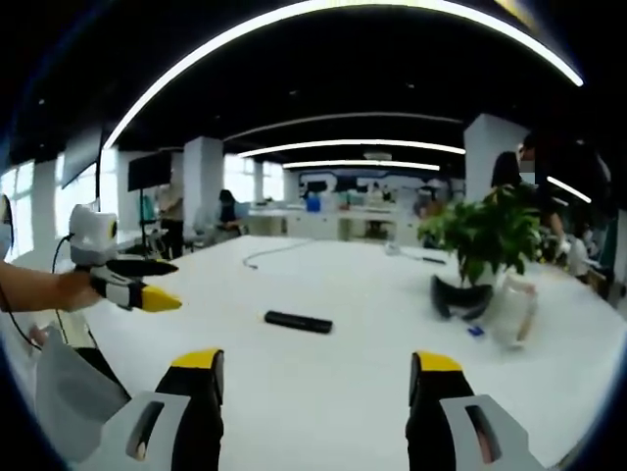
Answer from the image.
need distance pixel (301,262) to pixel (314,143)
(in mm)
about 4544 millimetres
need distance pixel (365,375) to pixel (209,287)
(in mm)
about 537 millimetres
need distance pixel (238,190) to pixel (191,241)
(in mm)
about 2507 millimetres
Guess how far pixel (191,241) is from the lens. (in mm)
about 2823 millimetres
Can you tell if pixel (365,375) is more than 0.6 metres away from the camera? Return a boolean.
false
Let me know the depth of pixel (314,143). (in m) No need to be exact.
about 4.50 metres
